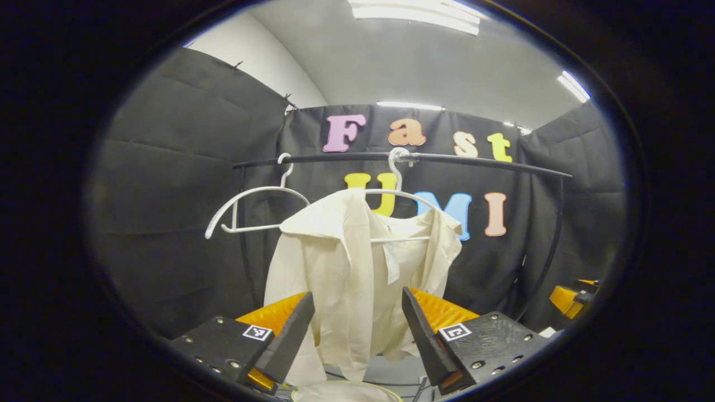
> Where along the depth axis is the point at (472, 193), counting from the camera?
~0.940 metres
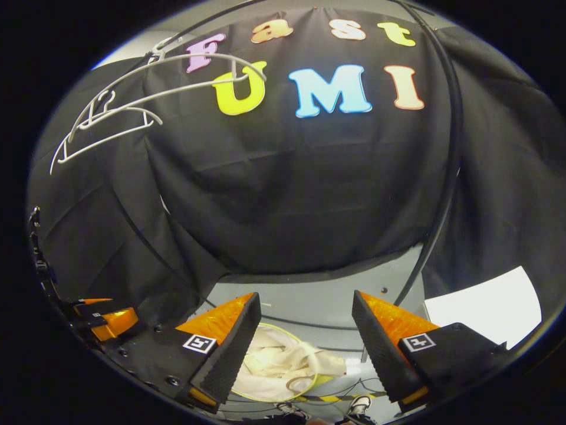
> Where along the depth axis is the point at (397, 124), counting from the camera?
~0.654 metres
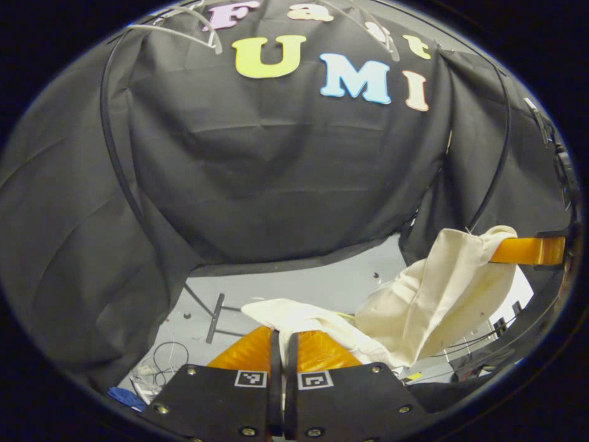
> Where along the depth axis is the point at (261, 274), counting from the camera?
~1.276 metres
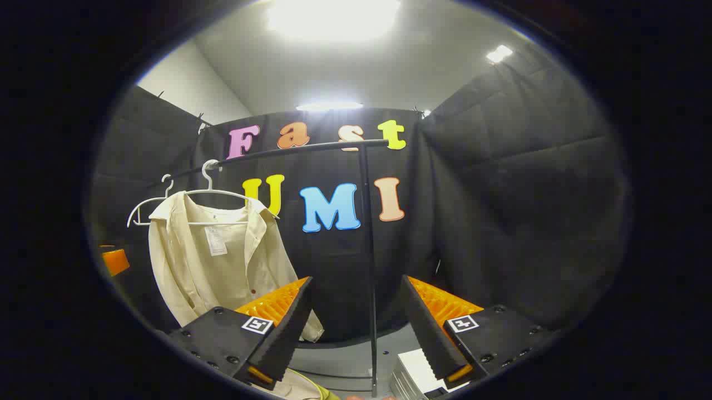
> Where along the depth axis is the point at (448, 316), counting from the camera?
~0.072 metres
